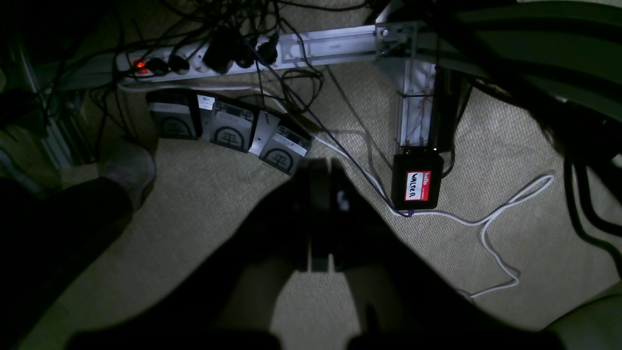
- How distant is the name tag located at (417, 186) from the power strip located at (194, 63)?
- Roughly 49.1 cm.
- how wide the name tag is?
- Roughly 5.0 cm.
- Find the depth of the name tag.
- Roughly 56.1 cm.
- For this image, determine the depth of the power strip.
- Roughly 45.8 cm.
